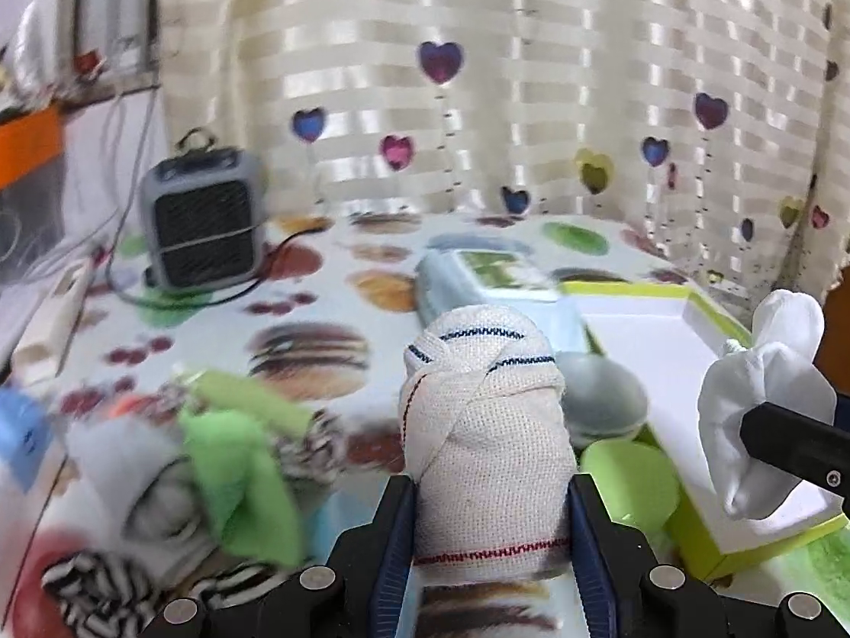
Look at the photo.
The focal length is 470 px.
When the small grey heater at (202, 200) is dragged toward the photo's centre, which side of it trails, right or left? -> left
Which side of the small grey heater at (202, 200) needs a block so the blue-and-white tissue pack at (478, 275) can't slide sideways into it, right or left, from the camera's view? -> right
